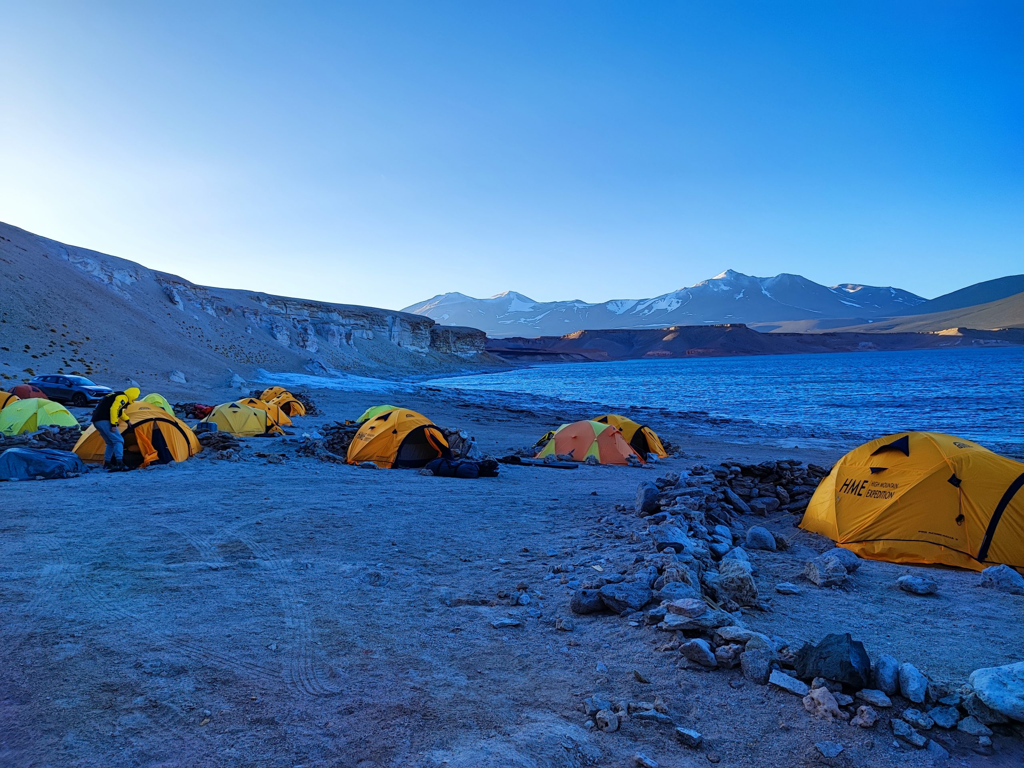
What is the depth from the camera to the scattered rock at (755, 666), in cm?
357.8
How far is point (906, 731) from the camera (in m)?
2.973
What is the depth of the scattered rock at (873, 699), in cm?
317.4
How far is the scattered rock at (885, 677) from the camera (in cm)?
327.1
